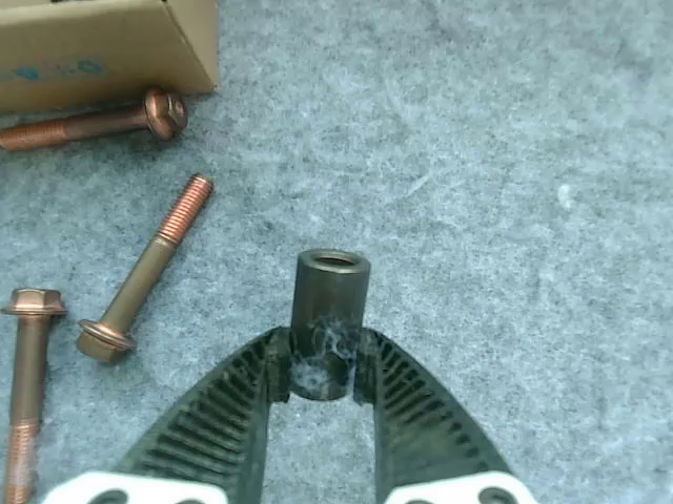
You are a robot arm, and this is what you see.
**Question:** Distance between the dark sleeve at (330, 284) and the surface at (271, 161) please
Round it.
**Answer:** ~0.09 m

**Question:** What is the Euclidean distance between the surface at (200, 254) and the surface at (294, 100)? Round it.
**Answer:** ~0.07 m

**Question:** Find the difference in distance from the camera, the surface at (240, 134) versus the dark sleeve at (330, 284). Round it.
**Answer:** ~0.08 m

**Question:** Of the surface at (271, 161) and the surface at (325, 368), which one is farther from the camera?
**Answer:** The surface at (271, 161)

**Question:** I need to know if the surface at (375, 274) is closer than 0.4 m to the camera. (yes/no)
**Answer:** Yes

